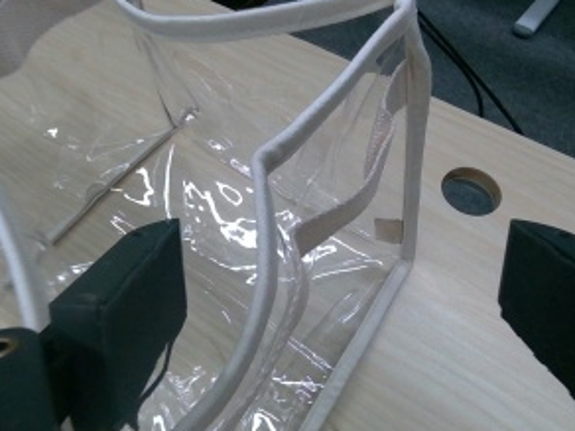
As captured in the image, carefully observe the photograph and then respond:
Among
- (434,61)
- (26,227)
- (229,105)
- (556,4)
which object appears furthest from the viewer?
(556,4)

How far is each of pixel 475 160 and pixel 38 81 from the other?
1.422 ft

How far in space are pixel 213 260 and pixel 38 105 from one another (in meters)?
0.253

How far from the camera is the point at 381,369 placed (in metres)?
0.282

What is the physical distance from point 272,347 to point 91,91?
12.40 inches

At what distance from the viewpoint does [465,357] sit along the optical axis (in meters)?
0.284

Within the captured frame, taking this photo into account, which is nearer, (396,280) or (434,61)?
(396,280)

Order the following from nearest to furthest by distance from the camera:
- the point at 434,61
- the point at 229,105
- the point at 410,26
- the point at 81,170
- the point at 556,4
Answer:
the point at 410,26, the point at 81,170, the point at 229,105, the point at 434,61, the point at 556,4

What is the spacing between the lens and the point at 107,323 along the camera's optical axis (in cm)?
6.5

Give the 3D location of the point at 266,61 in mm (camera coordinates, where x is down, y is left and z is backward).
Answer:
(-160, 21, -447)

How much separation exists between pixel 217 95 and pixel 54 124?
6.08 inches

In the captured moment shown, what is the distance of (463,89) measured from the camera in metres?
1.288

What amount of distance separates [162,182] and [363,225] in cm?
17.3

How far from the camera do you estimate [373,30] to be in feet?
4.718

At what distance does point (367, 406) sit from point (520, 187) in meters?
0.223

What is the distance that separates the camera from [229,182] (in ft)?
1.203

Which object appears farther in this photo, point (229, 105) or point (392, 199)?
point (229, 105)

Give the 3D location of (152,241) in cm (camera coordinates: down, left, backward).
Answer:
(0.5, 2.6, -8.3)

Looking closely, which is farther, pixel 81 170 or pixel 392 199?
pixel 81 170

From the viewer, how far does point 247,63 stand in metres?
0.447

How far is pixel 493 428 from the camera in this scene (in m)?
0.261

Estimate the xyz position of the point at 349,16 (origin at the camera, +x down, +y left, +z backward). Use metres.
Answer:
(-0.071, -0.022, -0.152)

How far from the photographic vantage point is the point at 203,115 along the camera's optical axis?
1.344 ft
